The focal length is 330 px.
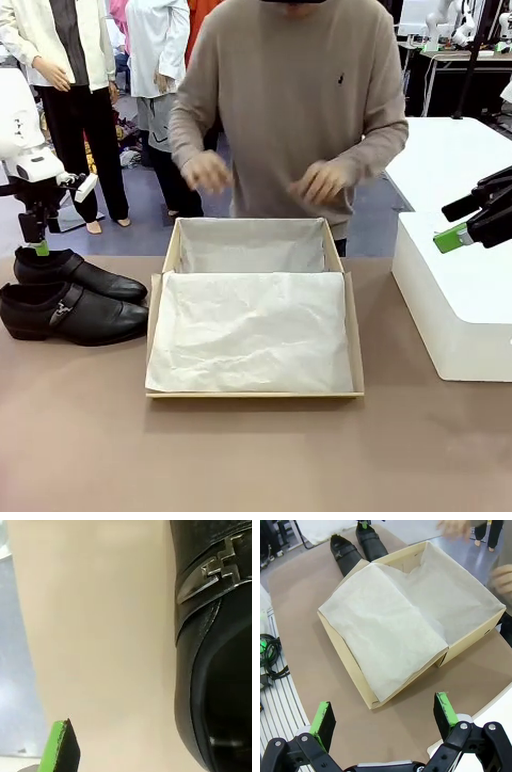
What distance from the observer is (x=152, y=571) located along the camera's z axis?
0.20 metres

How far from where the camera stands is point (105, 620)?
22.1 cm

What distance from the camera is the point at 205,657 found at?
0.14 m

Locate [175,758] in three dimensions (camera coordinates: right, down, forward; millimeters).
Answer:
(43, 99, 276)

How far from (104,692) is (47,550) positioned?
0.365 feet

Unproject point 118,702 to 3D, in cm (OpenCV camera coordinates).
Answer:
(-0.5, 4.3, 25.0)

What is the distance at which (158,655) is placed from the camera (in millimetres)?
232

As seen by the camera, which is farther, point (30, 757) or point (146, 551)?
point (30, 757)

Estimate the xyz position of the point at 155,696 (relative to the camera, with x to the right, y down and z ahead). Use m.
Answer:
(0.022, 0.038, 0.247)

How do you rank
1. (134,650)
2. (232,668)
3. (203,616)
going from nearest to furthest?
(203,616) < (232,668) < (134,650)

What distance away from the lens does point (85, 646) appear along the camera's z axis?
230 mm

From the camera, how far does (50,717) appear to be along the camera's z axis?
0.850ft

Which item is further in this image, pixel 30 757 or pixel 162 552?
pixel 30 757

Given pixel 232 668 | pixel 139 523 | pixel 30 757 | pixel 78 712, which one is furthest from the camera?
pixel 30 757

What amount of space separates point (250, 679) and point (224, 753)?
1.70 inches

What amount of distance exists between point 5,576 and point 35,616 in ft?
3.34

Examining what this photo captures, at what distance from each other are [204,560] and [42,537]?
0.11 metres

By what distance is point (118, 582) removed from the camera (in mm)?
209

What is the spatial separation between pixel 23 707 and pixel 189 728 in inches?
53.38

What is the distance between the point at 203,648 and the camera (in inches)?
5.57

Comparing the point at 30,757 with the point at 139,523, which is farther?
the point at 30,757

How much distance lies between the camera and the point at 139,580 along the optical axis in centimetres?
20.8

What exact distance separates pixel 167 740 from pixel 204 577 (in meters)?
0.17
